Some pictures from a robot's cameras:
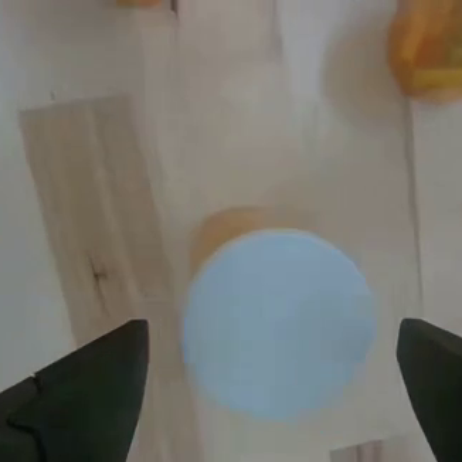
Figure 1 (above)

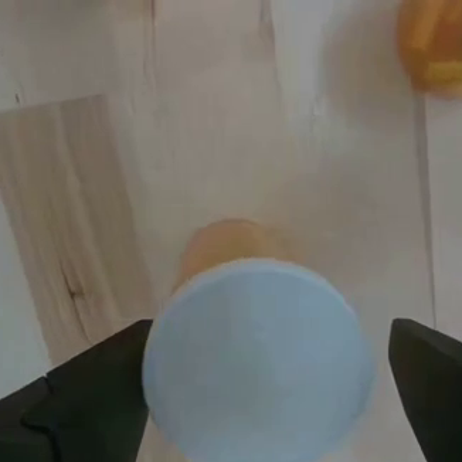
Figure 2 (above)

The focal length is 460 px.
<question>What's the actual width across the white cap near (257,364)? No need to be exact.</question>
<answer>4cm</answer>
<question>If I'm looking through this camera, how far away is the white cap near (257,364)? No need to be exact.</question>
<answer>9cm</answer>
